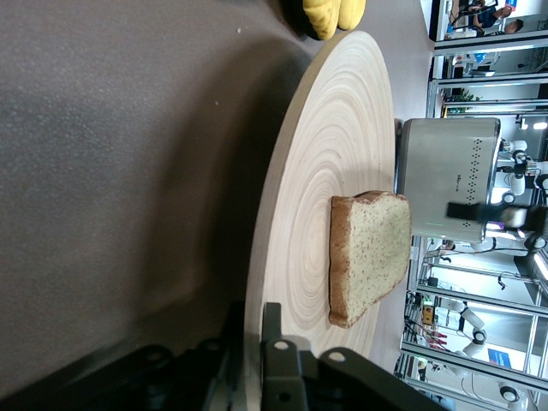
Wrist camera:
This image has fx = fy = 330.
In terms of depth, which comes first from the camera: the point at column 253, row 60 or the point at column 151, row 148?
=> point at column 151, row 148
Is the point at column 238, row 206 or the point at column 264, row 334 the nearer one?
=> point at column 264, row 334
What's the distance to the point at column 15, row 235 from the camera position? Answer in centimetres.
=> 8.8
